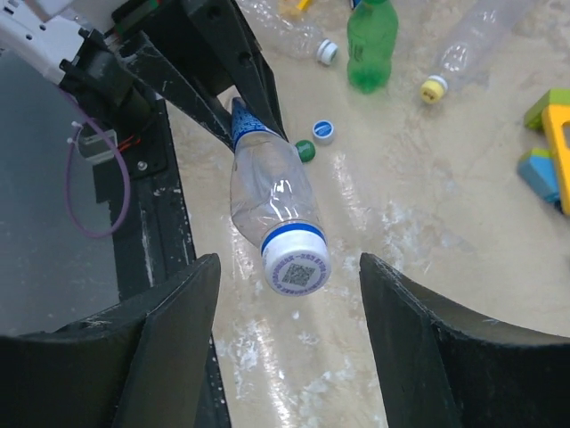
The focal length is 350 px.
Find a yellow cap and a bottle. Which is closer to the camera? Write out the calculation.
Yellow cap: pixel (432, 91), depth ≈ 44.7 cm
Bottle: pixel (273, 205), depth ≈ 17.3 cm
Compare the depths: 17.3 < 44.7
Closer: bottle
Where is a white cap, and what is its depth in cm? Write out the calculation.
Location: (297, 267)
Endpoints: (289, 224), (303, 295)
Size in pixels = √((303 - 289)² + (295 - 224)²) = 72 px
True size ≈ 3.3 cm
Distance = focal length · true size / size in pixels = 350 · 3.3 / 72 = 16.0 cm
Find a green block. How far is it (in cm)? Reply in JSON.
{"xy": [533, 113], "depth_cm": 43.5}
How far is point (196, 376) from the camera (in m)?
0.116
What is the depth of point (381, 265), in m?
0.124
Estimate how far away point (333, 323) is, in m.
0.418
